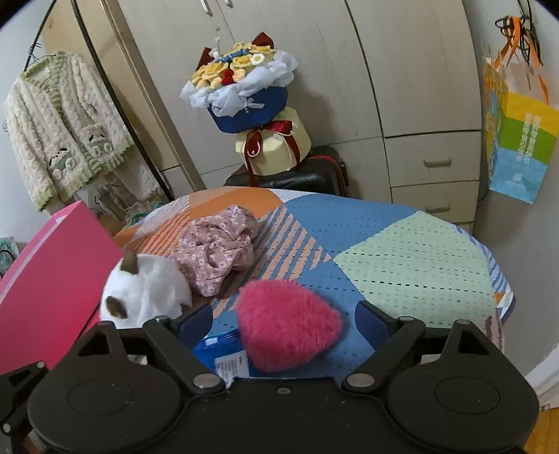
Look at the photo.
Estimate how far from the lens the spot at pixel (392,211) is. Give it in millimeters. 244 millimeters or so.
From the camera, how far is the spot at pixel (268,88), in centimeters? Depth: 49.5 centimeters.
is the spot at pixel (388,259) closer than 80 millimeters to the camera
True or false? False.
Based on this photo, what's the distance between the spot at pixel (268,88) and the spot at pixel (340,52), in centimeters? Somewhere around 28.1 centimeters.
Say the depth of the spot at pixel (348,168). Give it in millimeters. 825 millimeters or so.
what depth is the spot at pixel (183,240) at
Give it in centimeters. The depth is 23.8 centimeters.
